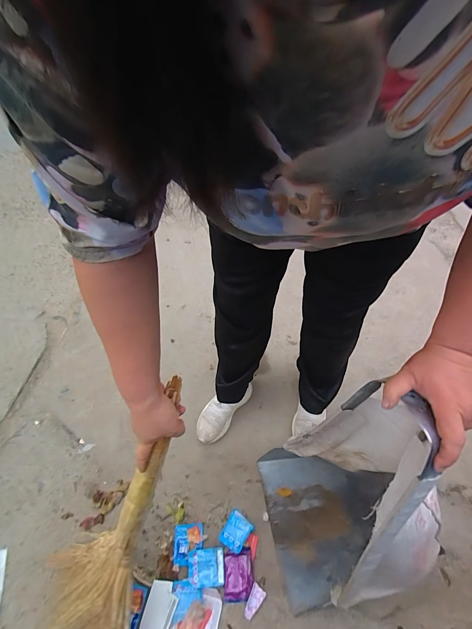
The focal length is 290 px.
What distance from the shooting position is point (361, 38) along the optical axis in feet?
0.400

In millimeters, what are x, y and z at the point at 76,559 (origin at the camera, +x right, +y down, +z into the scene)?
(-373, 572, 685)

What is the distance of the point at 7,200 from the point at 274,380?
214.9 cm

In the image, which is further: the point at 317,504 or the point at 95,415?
the point at 95,415

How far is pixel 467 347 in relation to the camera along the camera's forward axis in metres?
0.340

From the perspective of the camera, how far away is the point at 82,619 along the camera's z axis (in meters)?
0.641

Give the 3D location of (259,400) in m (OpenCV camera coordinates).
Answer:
(0.084, 0.302, 1.032)

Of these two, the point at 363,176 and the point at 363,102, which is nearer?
the point at 363,102

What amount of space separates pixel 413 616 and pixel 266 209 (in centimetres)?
95.3

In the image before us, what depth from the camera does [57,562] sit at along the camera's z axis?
702 millimetres

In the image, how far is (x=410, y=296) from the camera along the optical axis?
1.466m

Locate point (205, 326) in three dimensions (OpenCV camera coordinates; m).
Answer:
(-0.134, 0.053, 1.281)

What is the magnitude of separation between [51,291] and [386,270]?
4.530 feet

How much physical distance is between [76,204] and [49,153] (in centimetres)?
4.8

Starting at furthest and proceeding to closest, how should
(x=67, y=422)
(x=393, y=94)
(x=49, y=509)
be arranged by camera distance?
(x=67, y=422)
(x=49, y=509)
(x=393, y=94)

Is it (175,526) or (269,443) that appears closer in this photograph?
(175,526)

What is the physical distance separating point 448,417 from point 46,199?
0.474 metres

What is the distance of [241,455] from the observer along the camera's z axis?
0.898 metres

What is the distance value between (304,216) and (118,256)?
20.8 cm

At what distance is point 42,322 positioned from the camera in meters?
1.249

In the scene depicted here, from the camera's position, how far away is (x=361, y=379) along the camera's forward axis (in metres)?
1.163

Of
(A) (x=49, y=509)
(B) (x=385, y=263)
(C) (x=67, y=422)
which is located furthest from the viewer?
(C) (x=67, y=422)

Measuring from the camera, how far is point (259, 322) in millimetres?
715
